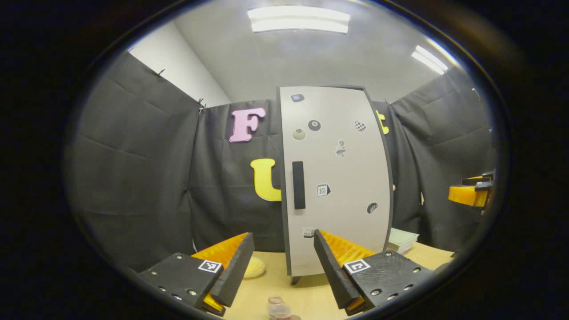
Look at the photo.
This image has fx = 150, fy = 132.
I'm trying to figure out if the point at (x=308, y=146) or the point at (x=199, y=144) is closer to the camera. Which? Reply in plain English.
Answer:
Closer: the point at (x=308, y=146)
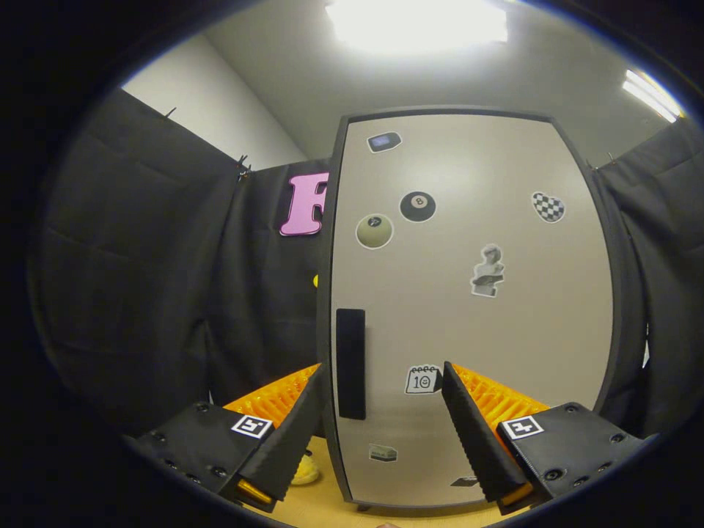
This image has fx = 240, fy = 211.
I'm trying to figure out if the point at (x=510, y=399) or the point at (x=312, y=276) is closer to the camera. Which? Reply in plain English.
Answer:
Closer: the point at (x=510, y=399)
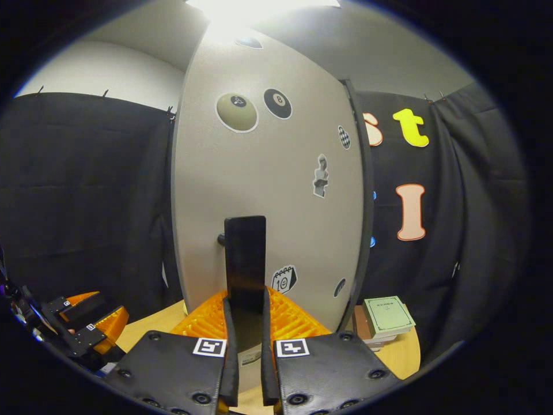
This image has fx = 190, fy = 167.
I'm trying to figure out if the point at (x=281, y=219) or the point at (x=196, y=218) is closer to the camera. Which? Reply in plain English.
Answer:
Closer: the point at (x=196, y=218)
